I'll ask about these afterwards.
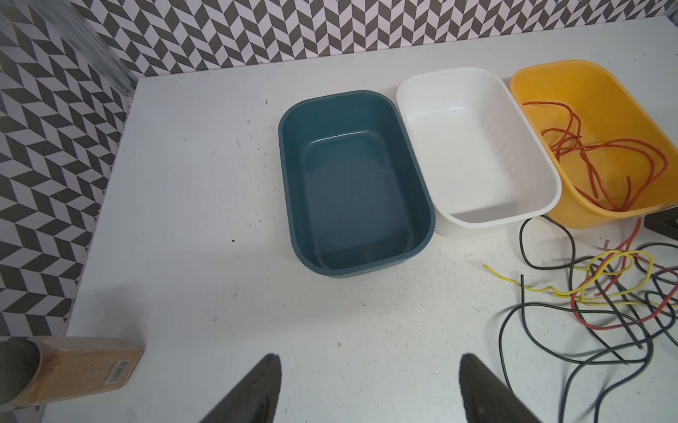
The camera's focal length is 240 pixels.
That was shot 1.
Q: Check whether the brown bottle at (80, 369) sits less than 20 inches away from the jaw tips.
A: yes
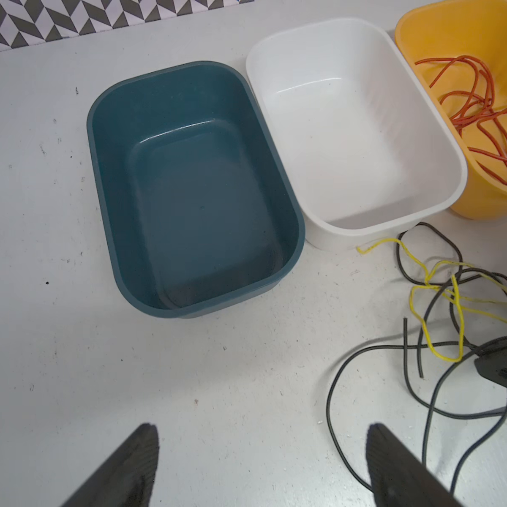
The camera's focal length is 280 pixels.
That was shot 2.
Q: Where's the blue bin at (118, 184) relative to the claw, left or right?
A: left
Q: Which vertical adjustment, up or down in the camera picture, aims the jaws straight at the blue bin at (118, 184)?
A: up
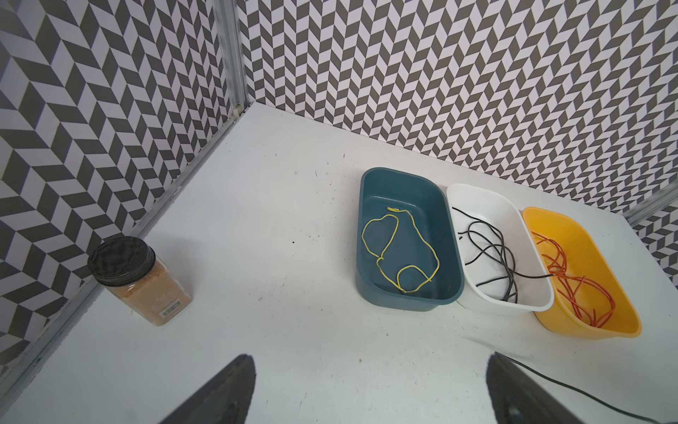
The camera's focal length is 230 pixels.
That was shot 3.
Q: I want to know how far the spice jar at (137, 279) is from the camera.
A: 8.8 inches
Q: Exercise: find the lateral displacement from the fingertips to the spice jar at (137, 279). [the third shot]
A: left 8.3 inches
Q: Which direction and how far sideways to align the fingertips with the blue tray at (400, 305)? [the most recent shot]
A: right 2.3 inches
